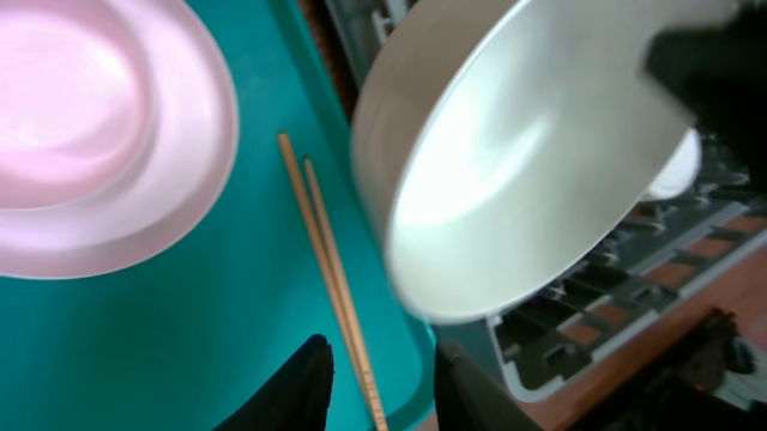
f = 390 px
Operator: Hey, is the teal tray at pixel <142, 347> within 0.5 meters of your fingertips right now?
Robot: yes
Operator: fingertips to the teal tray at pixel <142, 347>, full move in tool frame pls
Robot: left 0.161 meters, down 0.119 meters, forward 0.121 meters
